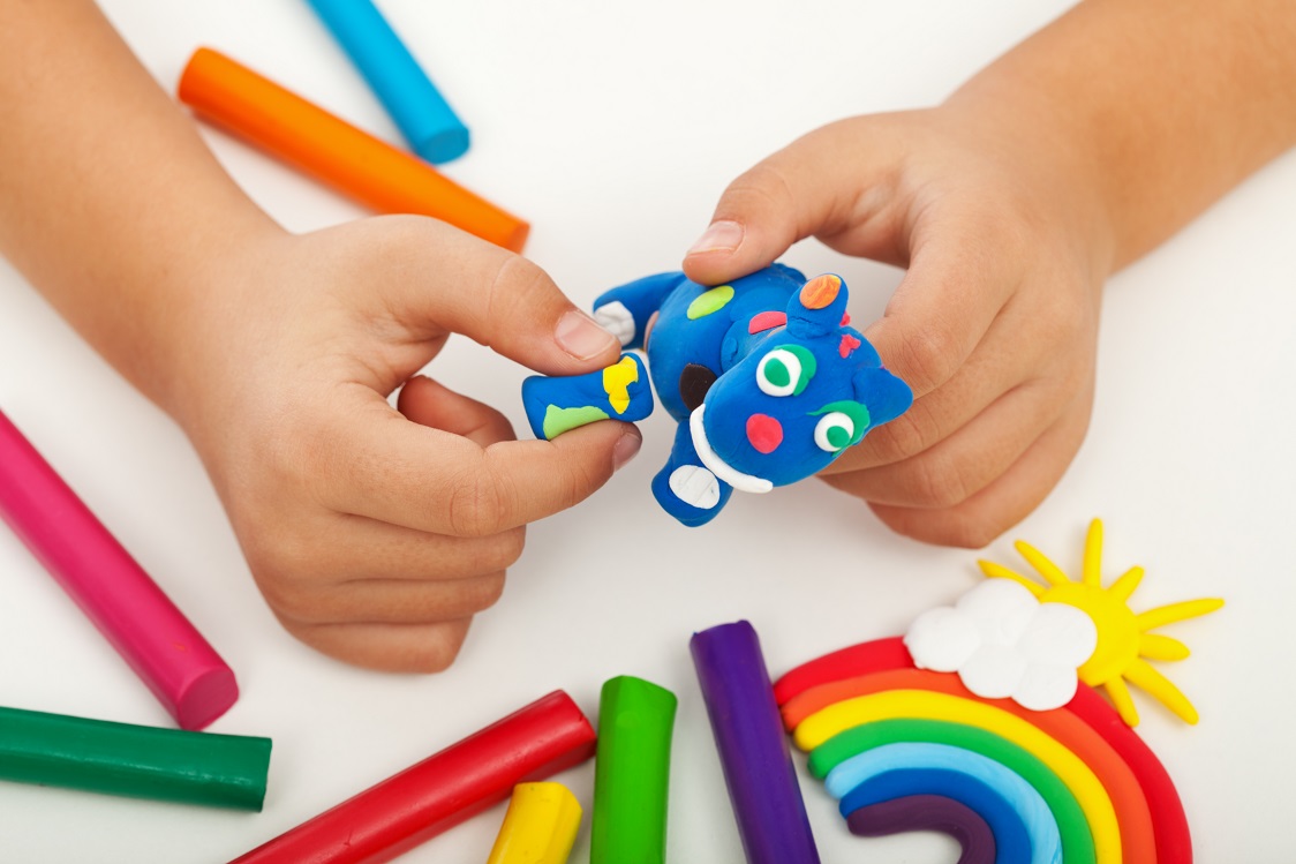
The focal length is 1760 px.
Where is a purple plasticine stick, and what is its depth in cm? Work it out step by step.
Pixel: (752, 746)
Edge pixels: (718, 626), (785, 863)
Span in the image = sqrt((785 - 718)^2 + (863 - 626)^2) = 246 px
Physical span: about 4.2 cm
Distance = focal length * physical span / span in the image = 1760 * 4.2 / 246 = 30.0 cm
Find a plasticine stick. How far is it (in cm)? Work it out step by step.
Pixel: (337, 149)
Edge pixels: (181, 74), (524, 242)
Span in the image = sqrt((524 - 181)^2 + (242 - 74)^2) = 382 px
Physical span: about 8.0 cm
Distance = focal length * physical span / span in the image = 1760 * 8.0 / 382 = 36.9 cm
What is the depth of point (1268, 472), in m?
0.340
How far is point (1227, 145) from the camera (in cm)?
36.5
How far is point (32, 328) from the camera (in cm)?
35.6
